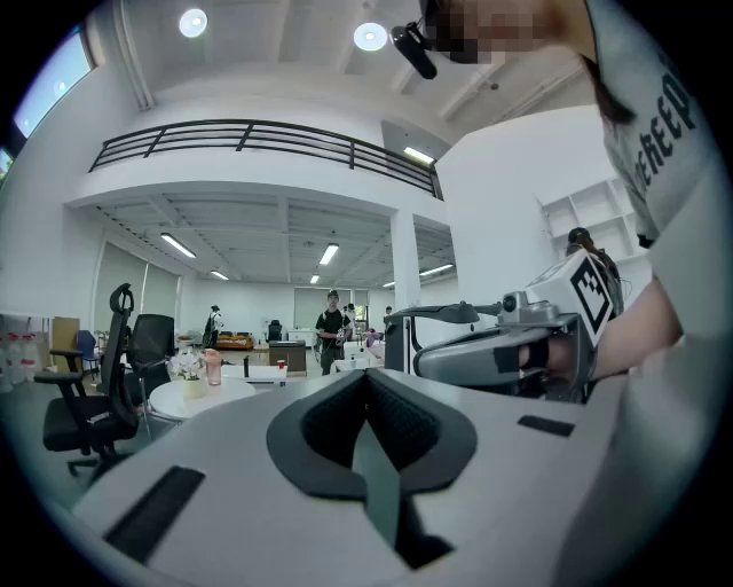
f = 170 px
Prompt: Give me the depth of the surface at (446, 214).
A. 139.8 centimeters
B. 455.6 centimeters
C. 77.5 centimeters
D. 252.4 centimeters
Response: D

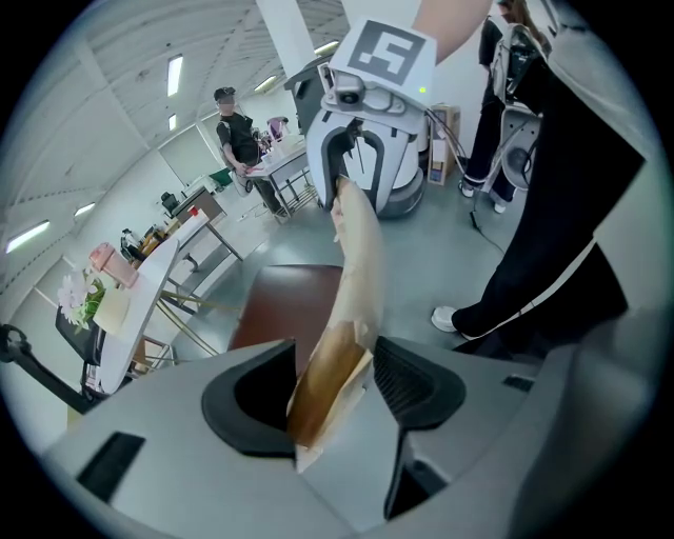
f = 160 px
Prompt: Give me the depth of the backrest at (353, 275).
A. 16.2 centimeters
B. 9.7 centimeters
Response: B

